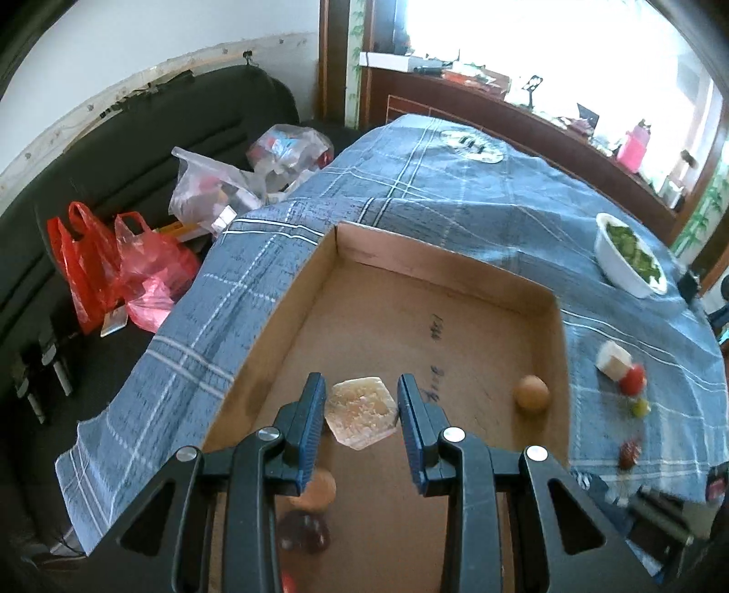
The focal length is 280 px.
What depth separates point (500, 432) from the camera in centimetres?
16.3

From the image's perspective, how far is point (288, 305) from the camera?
18.0 cm

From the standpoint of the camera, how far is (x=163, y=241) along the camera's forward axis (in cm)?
51.1

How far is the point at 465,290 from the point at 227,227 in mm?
245

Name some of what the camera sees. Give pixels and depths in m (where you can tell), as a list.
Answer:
- blue plaid-covered table (456, 201)
- cardboard tray (410, 319): 0.212 m

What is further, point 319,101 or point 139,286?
point 319,101

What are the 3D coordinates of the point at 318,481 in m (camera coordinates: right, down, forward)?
(-0.022, 0.090, 0.126)

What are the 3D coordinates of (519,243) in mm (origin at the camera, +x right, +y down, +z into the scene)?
(178, -74, 277)

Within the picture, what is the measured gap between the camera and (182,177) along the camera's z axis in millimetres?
600

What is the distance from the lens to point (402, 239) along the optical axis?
8.55 inches

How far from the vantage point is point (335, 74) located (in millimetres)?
918

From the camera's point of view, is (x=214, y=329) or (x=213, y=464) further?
(x=214, y=329)

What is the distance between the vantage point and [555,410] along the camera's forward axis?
0.152 meters

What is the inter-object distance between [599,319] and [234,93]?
3.708 ft

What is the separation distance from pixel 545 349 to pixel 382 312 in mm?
137

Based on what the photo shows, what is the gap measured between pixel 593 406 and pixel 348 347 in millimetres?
223

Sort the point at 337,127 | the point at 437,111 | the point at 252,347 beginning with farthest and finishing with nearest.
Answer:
the point at 337,127
the point at 437,111
the point at 252,347

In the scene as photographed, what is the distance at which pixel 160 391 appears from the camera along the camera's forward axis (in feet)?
0.482
